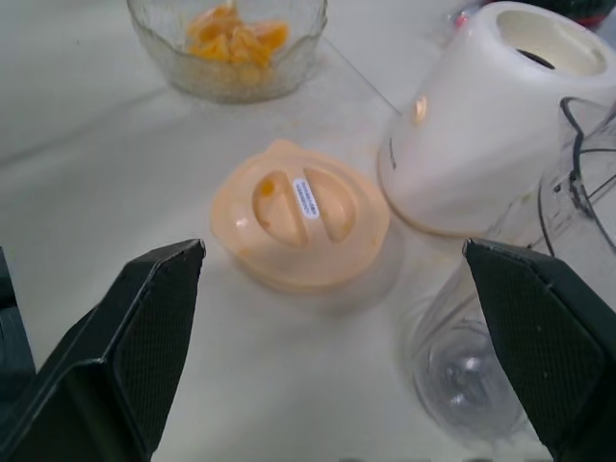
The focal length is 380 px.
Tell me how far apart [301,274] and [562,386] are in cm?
20.6

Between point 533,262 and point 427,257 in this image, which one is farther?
point 427,257

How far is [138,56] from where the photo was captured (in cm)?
39.1

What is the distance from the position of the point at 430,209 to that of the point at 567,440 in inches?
10.25

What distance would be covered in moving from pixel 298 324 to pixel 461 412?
121 mm

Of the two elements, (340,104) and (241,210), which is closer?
(241,210)

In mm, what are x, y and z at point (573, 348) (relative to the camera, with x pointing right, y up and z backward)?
(45, -20, -62)

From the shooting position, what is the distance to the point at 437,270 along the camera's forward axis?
30.8 cm

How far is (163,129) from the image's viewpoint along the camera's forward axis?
0.339 meters

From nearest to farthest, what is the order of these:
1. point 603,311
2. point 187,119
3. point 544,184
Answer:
point 603,311 → point 544,184 → point 187,119

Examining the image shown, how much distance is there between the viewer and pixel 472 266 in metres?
0.099

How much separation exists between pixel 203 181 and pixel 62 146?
11.9cm

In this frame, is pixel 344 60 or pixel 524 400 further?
pixel 344 60

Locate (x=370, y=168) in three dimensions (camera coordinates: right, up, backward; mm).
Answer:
(63, 59, -367)

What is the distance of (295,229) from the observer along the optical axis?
0.932 ft

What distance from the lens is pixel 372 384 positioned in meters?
0.247

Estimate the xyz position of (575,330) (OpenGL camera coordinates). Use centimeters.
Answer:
(4.5, -1.7, -6.2)

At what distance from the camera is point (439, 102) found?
27.2 cm

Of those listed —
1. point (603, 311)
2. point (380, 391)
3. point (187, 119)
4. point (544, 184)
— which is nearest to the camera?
point (603, 311)

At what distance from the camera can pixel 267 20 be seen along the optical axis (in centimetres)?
42.3

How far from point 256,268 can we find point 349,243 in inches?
2.87

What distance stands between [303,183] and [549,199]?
0.633ft

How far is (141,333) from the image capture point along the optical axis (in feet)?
0.213
